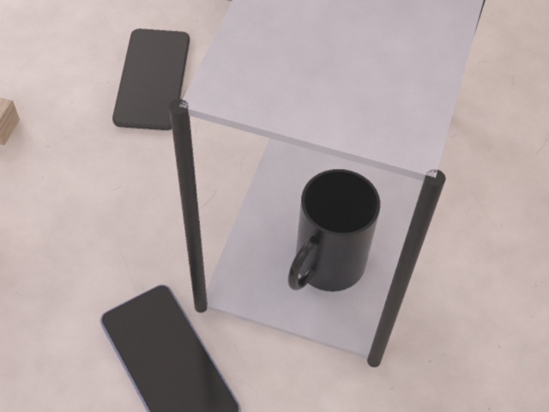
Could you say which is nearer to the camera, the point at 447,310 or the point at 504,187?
the point at 447,310

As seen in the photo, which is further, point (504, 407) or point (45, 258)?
point (45, 258)

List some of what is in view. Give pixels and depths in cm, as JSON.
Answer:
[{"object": "mug", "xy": [336, 213], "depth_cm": 85.5}]

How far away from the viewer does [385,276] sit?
2.819 ft

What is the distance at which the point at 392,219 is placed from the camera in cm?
89.7

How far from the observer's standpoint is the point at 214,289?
0.85 meters

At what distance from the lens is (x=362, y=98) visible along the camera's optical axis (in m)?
0.58

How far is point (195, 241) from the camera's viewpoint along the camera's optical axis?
71.9cm

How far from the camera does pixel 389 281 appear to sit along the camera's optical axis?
0.86 metres

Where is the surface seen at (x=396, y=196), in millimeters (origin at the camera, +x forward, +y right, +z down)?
(913, 134, -10)

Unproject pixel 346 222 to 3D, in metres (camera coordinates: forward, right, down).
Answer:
(0.864, 0.075, 0.017)

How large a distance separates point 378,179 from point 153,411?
0.35 m

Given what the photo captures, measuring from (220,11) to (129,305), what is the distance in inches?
16.87

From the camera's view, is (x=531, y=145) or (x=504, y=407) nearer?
(x=504, y=407)

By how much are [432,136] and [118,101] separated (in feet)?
1.66

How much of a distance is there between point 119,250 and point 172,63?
10.15 inches

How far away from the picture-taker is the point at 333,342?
0.82m

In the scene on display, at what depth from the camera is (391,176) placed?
927 millimetres
